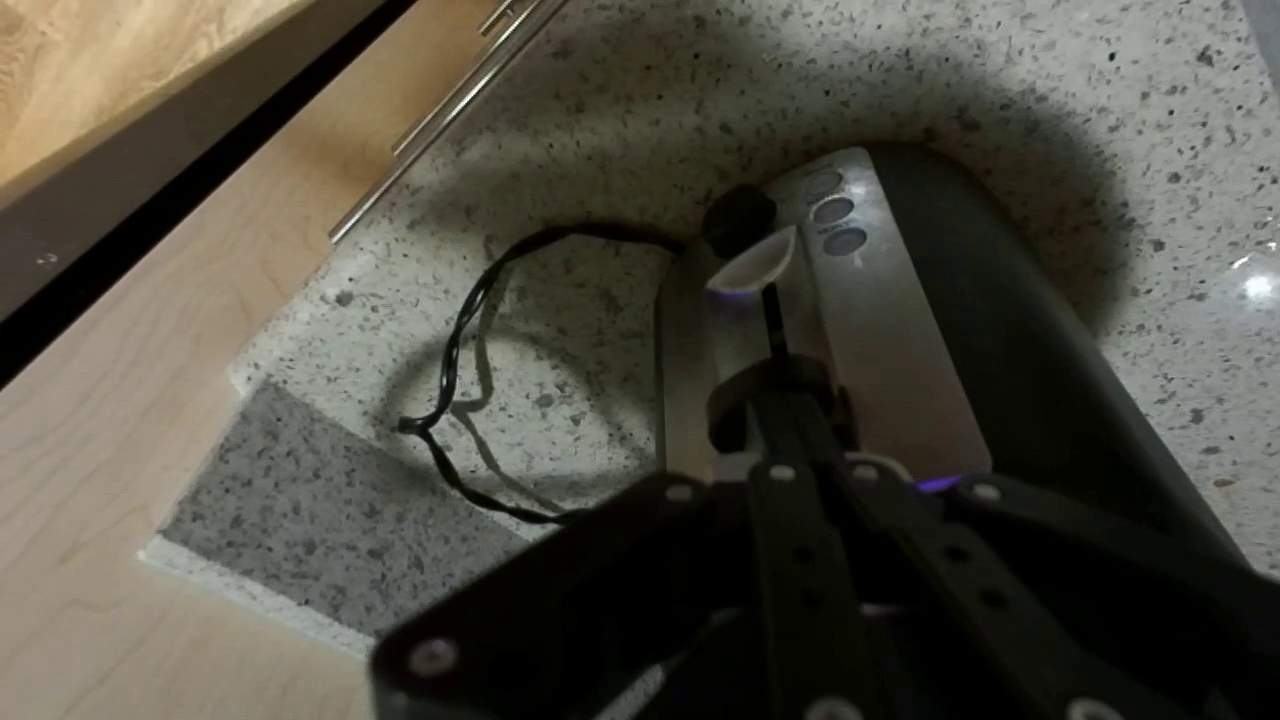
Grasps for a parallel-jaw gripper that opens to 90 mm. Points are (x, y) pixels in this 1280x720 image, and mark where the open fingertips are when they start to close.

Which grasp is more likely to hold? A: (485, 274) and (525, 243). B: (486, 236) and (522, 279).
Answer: B

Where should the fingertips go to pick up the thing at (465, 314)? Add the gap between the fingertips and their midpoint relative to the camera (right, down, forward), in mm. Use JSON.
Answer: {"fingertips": [[494, 223], [533, 277]], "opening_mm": 31, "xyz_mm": [-58, -49, 326]}

